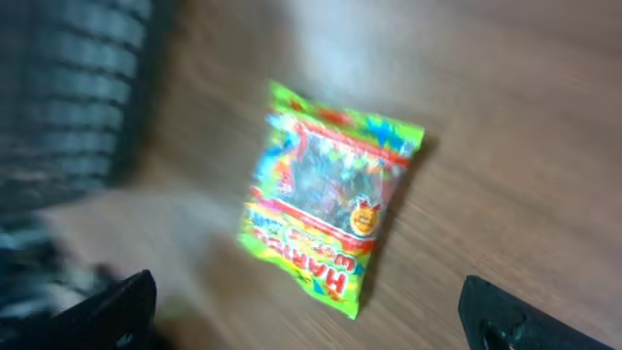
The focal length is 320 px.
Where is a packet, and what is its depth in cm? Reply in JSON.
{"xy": [340, 151], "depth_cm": 25.9}
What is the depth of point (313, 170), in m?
0.272
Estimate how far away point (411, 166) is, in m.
0.261
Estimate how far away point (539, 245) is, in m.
0.219
